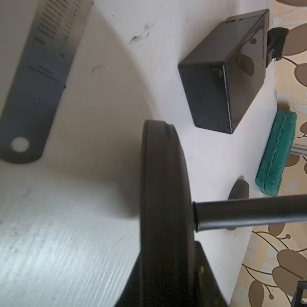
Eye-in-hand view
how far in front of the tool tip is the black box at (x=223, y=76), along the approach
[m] 0.084 meters.
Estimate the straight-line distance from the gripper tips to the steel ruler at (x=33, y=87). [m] 0.105 meters.
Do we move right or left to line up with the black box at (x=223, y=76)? Right.
